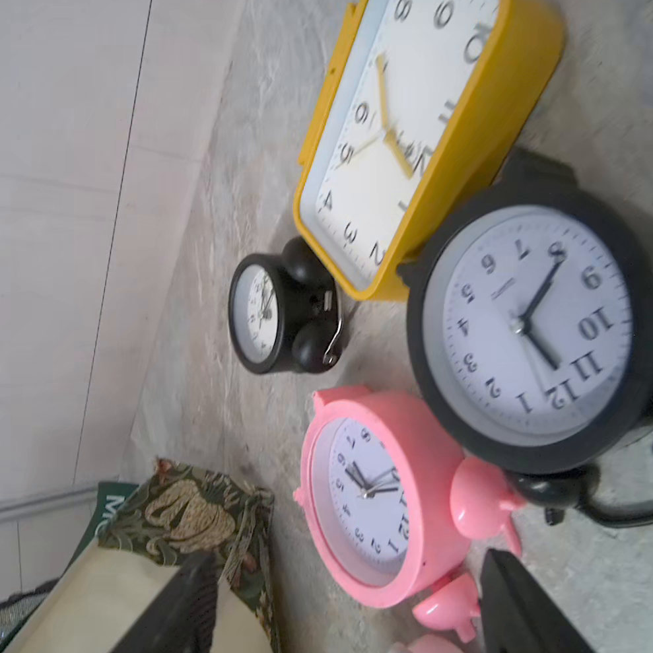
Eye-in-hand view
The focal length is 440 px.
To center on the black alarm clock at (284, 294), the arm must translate left.
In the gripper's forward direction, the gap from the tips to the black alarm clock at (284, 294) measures 20.5 cm.
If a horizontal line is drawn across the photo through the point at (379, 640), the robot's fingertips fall above it.
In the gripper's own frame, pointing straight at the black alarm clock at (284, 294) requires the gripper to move down.
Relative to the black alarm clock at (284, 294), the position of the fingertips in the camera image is lower.
